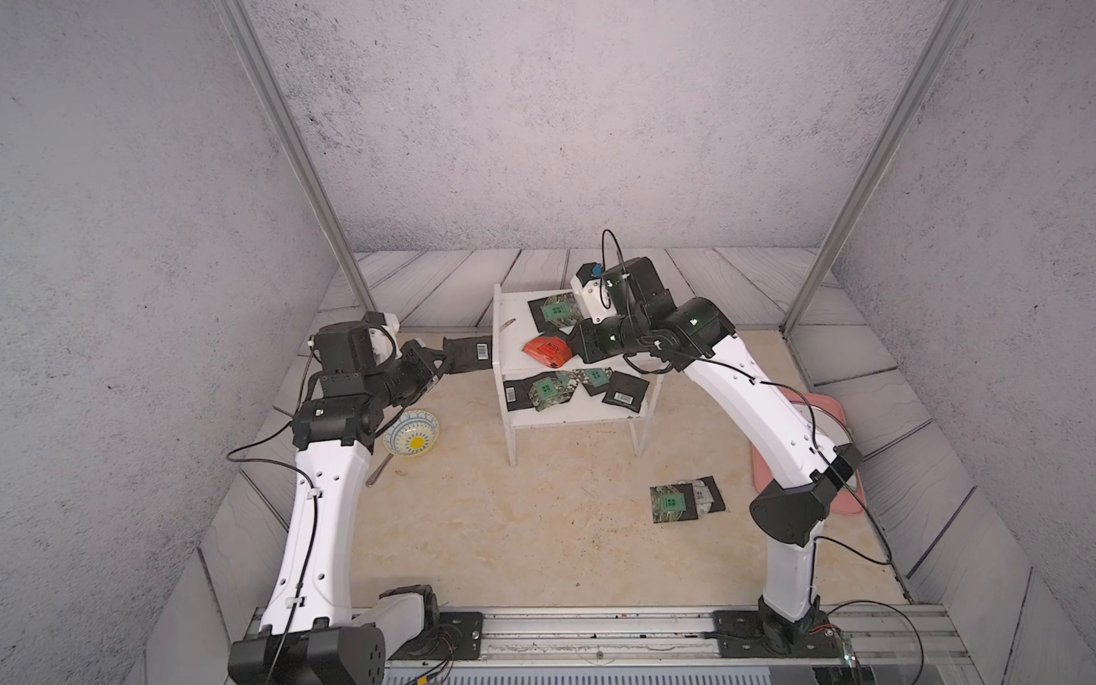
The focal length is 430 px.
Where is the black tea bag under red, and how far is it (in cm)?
(464, 354), 72.9 cm
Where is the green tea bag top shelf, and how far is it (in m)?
(562, 312), 0.796 m
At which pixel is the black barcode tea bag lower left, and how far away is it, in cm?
(516, 393), 89.2 cm
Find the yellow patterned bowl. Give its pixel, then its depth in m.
(415, 433), 1.004 m
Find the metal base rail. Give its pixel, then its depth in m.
(450, 645), 0.732 m
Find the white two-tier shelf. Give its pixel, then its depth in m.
(544, 383), 0.895 m
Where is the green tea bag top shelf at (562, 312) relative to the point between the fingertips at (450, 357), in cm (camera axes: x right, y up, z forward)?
19.0, 8.3, 6.9
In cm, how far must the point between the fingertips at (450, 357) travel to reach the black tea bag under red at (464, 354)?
2.5
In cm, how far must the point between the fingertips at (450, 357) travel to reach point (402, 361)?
10.9
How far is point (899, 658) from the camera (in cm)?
72.4
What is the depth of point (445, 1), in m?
0.721
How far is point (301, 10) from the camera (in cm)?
72.7
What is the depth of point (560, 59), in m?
0.782
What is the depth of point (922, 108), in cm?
80.7
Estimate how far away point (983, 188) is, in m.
0.692
